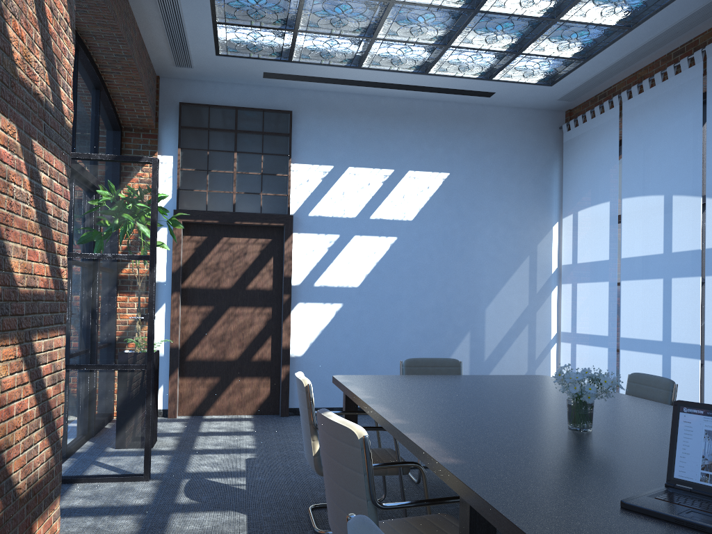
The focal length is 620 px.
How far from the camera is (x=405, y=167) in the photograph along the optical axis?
7.81 m

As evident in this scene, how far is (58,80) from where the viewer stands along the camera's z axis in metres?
3.37

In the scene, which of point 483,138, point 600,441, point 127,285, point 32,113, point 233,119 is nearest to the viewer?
point 600,441

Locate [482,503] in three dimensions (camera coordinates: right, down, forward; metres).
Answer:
(0.37, 0.62, 1.80)

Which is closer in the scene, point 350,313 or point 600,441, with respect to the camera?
point 600,441

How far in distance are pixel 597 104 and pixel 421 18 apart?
301 cm

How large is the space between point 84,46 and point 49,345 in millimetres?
3293

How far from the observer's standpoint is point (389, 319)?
25.4 ft

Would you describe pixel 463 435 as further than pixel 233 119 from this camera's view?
No

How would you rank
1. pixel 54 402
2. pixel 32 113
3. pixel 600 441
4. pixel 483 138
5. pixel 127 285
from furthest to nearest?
pixel 483 138 → pixel 127 285 → pixel 54 402 → pixel 32 113 → pixel 600 441

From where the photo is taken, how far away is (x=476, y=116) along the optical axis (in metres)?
8.00

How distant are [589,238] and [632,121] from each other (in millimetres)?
1431

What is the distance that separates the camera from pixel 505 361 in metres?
8.01

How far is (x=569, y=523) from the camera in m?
1.61

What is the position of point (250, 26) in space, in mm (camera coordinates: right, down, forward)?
(-1007, -2538, 5890)

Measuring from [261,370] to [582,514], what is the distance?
6.09 meters

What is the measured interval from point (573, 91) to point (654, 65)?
1.08 meters

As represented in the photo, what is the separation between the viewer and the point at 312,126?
24.9 ft

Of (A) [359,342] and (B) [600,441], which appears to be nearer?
(B) [600,441]

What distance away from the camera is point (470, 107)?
7.98 m

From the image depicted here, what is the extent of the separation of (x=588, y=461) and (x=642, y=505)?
57 centimetres

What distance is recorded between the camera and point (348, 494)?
2.36 meters

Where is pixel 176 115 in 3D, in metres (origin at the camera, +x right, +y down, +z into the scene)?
(-2.12, -2.09, 7.31)
